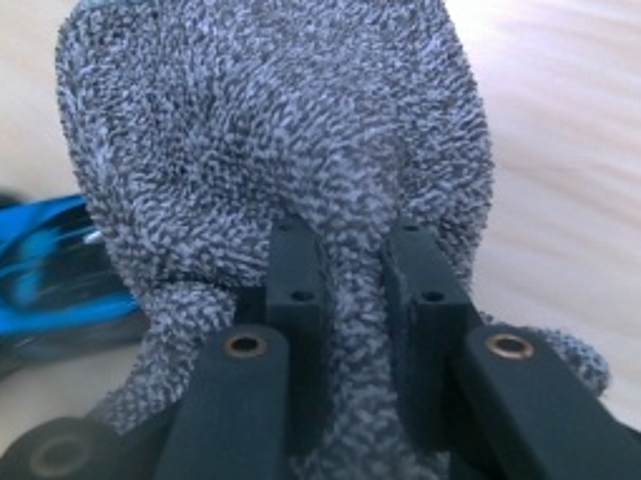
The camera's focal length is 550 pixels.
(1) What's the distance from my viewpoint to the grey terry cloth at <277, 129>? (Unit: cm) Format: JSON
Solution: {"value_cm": 10.8}
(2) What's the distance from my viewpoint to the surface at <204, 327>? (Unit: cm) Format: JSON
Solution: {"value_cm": 9.3}
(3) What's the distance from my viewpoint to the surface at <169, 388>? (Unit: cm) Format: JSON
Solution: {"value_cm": 8.7}
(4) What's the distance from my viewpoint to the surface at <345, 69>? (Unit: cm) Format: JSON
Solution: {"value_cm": 12.1}
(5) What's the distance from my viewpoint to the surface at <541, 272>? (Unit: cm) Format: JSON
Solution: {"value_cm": 20.6}
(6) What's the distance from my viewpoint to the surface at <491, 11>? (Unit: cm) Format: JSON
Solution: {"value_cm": 29.2}
